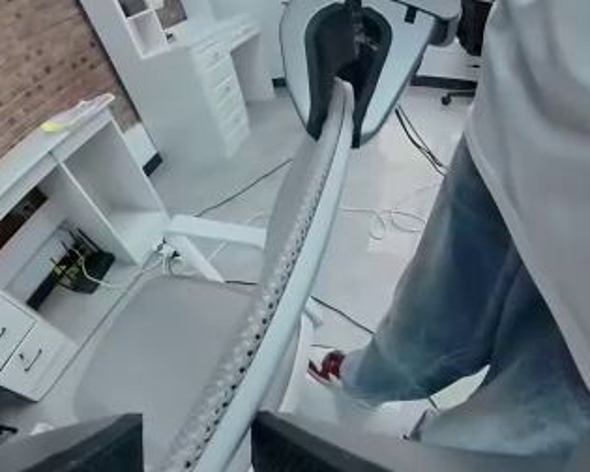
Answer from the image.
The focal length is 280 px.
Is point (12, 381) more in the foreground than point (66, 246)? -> Yep.
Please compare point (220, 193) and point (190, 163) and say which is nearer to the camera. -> Point (220, 193).
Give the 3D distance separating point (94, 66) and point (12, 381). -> 1.83 m.
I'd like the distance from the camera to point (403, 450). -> 0.07 m.
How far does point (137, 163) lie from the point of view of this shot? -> 1.16 m.
